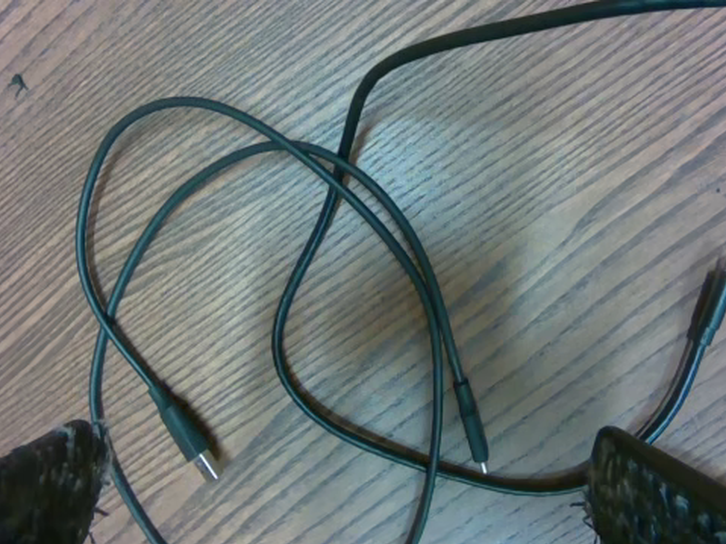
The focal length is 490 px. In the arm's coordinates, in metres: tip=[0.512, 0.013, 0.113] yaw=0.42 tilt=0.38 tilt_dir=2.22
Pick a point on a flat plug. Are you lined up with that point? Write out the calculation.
Flat plug: pixel (194, 456)
Where the gripper would land: (379, 336)
Error right in the picture ≈ -0.081 m
Error up in the picture ≈ -0.055 m
Picture right, in the arm's axes = (cos(yaw), sin(yaw)) = (cos(0.42), sin(0.42)) = (0.913, 0.408)
Picture up, in the arm's axes = (-sin(yaw), cos(yaw)) = (-0.408, 0.913)
Move = error right · picture right + error up · picture up = -0.081 · (0.913, 0.408) + (-0.055) · (-0.408, 0.913) = (-0.052, -0.083) m
Goal = tip + move = (0.512, 0.013) + (-0.052, -0.083) = (0.460, -0.070) m
Length of the move = √((-0.052)² + (-0.083)²) = 0.098 m
Lined up (within 0.02 m)? 0.098 ≥ 0.02, so no
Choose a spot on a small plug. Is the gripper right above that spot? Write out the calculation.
Small plug: pixel (481, 447)
Where the gripper would land: (379, 336)
Error right in the picture ≈ 0.043 m
Error up in the picture ≈ -0.044 m
Picture right, in the arm's axes = (cos(yaw), sin(yaw)) = (cos(0.42), sin(0.42)) = (0.913, 0.408)
Picture up, in the arm's axes = (-sin(yaw), cos(yaw)) = (-0.408, 0.913)
Move = error right · picture right + error up · picture up = 0.043 · (0.913, 0.408) + (-0.044) · (-0.408, 0.913) = (0.057, -0.023) m
Goal = tip + move = (0.512, 0.013) + (0.057, -0.023) = (0.569, -0.010) m
Length of the move = √(0.057² + (-0.023)²) = 0.061 m
Lined up (within 0.02 m)? 0.061 ≥ 0.02, so no
